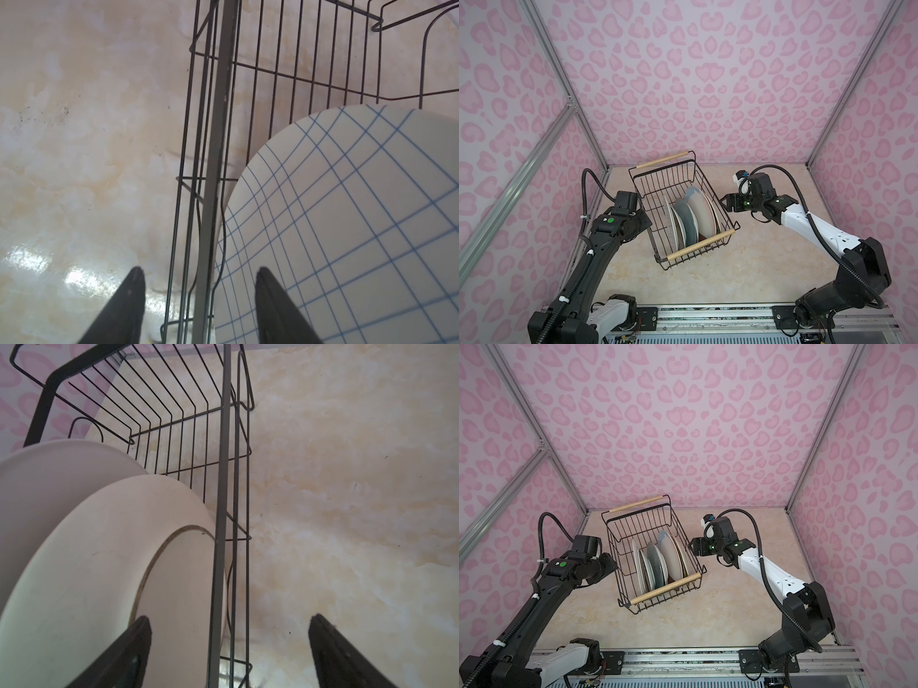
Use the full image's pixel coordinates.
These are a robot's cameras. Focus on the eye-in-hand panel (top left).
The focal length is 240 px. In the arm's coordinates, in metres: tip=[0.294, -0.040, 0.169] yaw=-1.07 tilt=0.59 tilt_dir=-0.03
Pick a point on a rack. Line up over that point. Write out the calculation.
Rack: at (328, 52)
Where the gripper would land: (191, 274)
Error right in the picture ≈ 0.238 m
Error up in the picture ≈ 0.172 m
Picture right, in the arm's axes = (cos(yaw), sin(yaw)) = (cos(-1.07), sin(-1.07)) = (0.480, -0.877)
Picture up, in the arm's axes = (-sin(yaw), cos(yaw)) = (0.877, 0.480)
Move = error right × picture right + error up × picture up = 0.238 × (0.480, -0.877) + 0.172 × (0.877, 0.480) = (0.265, -0.126) m
Goal = tip + move = (0.294, -0.040) + (0.265, -0.126) = (0.559, -0.166) m
Distance to move = √(0.265² + (-0.126)²) = 0.293 m
Lined up to begin with (within 0.02 m)? 0.293 ≥ 0.02, so no
